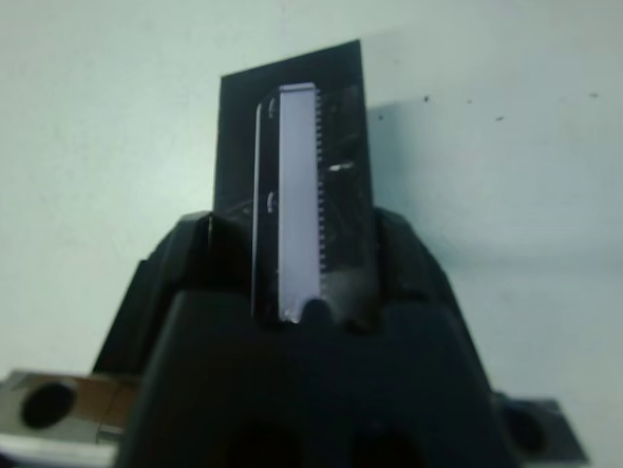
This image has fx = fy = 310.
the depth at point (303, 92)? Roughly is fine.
11 cm
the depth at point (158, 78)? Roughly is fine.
18 cm
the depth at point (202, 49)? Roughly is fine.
18 cm
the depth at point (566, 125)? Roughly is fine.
14 cm
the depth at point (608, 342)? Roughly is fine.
14 cm
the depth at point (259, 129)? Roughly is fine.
11 cm
